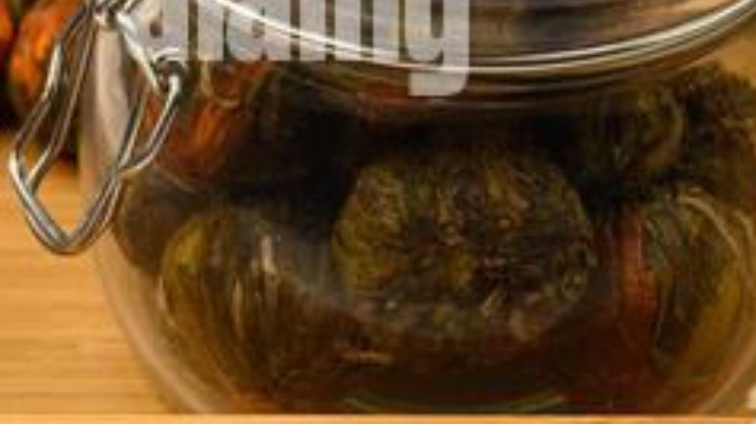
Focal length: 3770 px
### width check, the tea ball inside jar at (464, 253) vs 1.7 cm: is it wider
True or false?
True

